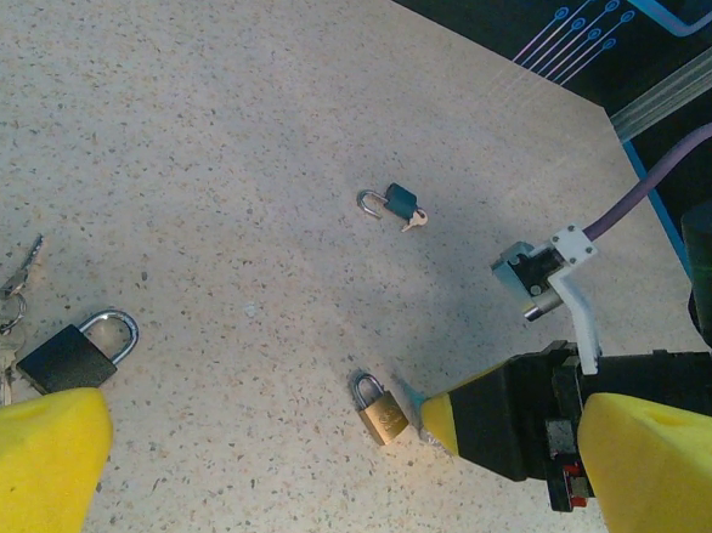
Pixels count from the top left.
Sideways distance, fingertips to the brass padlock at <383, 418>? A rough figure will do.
25 mm right
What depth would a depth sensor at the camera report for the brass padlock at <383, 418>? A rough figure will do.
288 mm
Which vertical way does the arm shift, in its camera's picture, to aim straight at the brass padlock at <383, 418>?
down
